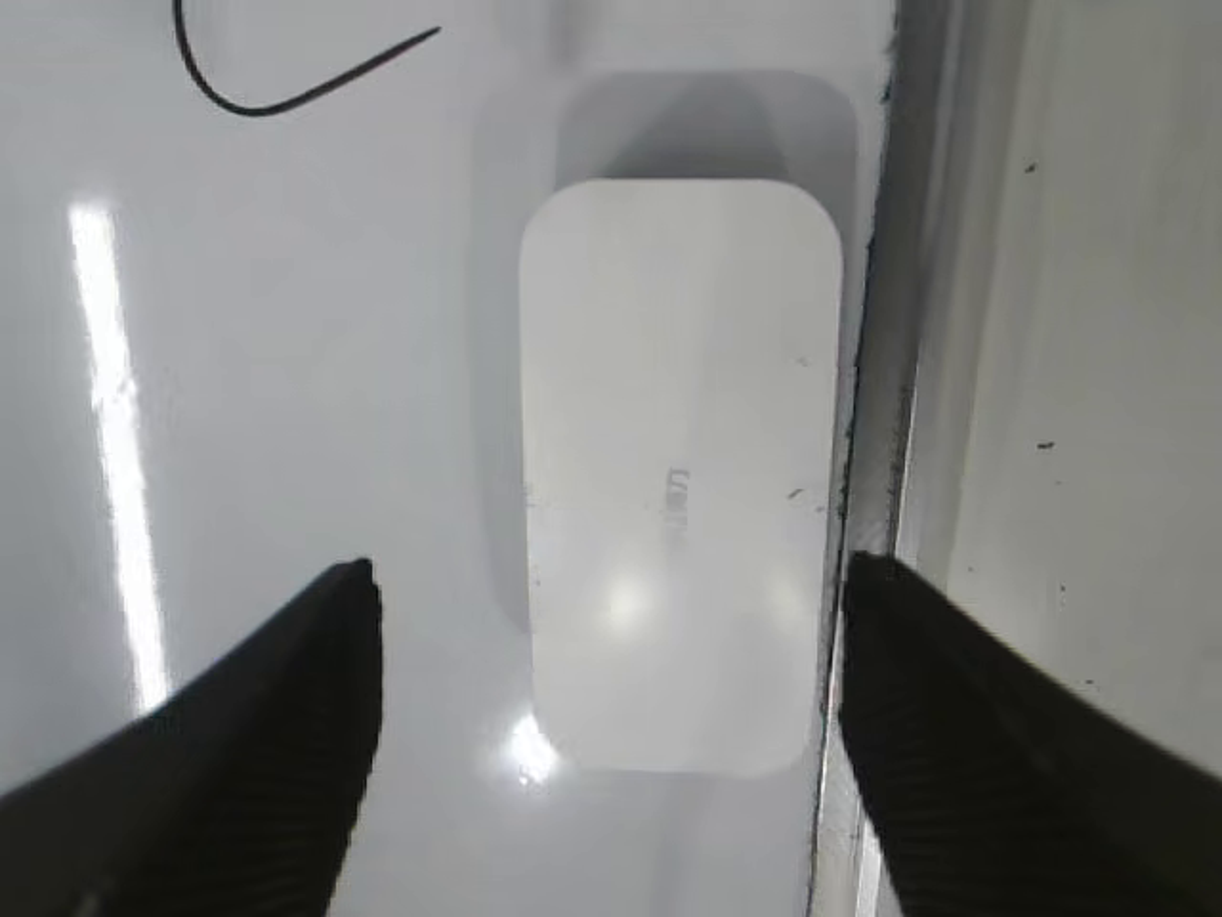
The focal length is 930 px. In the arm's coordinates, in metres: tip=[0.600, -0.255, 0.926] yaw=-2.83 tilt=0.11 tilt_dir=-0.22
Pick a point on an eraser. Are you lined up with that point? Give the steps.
Eraser: at (682, 469)
Where the gripper would land: (634, 420)
Offset right in the picture ≈ 0.010 m
Offset up in the picture ≈ -0.011 m
Picture right, in the arm's axes = (cos(yaw), sin(yaw)) = (cos(-2.83), sin(-2.83)) = (-0.952, -0.307)
Picture up, in the arm's axes = (-sin(yaw), cos(yaw)) = (0.307, -0.952)
Move = offset right · picture right + offset up · picture up = 0.010 · (-0.952, -0.307) + (-0.011) · (0.307, -0.952) = (-0.013, 0.007) m
Goal = tip + move = (0.600, -0.255) + (-0.013, 0.007) = (0.587, -0.248) m
Length of the move = √((-0.013)² + 0.007²) = 0.015 m
Lined up (within 0.02 m)? 0.015 < 0.02, so yes
